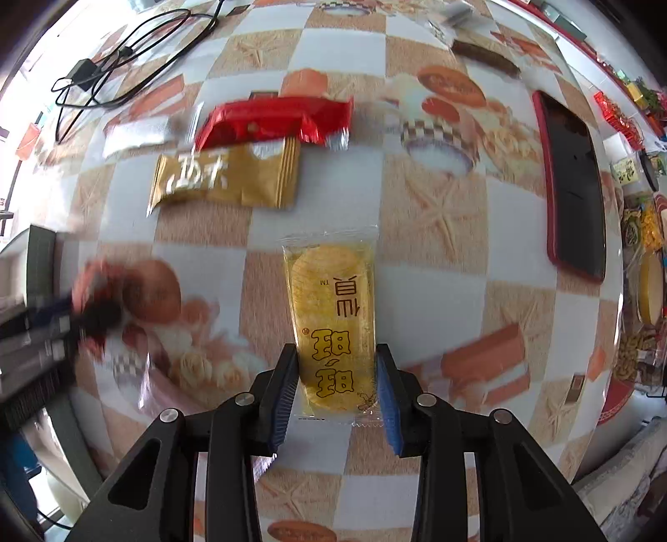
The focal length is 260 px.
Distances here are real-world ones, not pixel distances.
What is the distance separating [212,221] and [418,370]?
0.475 feet

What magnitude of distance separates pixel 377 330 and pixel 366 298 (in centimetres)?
3.2

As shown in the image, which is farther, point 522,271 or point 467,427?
point 522,271

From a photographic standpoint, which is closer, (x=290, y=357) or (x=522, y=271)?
(x=290, y=357)

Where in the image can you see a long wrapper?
(275,119)

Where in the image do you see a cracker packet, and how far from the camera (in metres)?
(333, 321), 0.107 metres

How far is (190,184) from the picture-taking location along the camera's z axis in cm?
12.9

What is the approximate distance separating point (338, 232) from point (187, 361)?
0.118 metres

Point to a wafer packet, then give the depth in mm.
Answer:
(229,177), 129 mm

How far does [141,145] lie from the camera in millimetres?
134

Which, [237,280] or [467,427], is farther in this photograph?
[237,280]

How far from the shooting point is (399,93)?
13.3 centimetres

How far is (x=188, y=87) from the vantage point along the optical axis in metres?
0.134

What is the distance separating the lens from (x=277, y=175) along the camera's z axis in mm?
131

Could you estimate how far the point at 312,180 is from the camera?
134mm

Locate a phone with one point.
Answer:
(575, 187)

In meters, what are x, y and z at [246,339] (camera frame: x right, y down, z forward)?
(-0.049, 0.030, 0.134)

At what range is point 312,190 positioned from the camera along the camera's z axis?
0.439 feet

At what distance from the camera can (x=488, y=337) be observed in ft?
0.437

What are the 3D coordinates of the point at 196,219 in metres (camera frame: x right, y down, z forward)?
(-0.083, -0.039, 0.134)

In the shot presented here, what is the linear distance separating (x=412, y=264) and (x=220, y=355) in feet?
0.389
